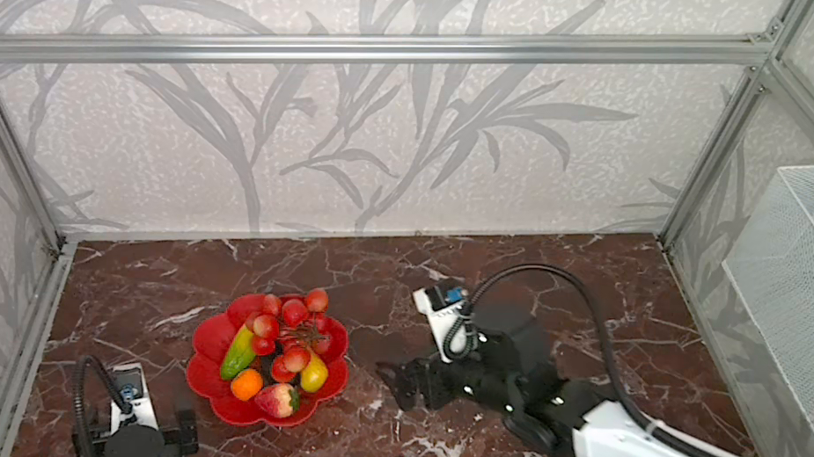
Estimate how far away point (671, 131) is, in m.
1.12
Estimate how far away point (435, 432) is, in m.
0.98
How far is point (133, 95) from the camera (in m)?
1.05
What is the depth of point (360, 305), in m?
1.14
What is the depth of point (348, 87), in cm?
104.6
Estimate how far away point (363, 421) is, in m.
0.99
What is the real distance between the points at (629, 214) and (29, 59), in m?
1.09
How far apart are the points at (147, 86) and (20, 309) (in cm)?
47.4
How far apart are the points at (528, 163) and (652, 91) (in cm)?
22.3
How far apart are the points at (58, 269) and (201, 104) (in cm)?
43.6
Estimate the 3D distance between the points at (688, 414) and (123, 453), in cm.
84.1
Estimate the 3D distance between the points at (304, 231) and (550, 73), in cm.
51.9
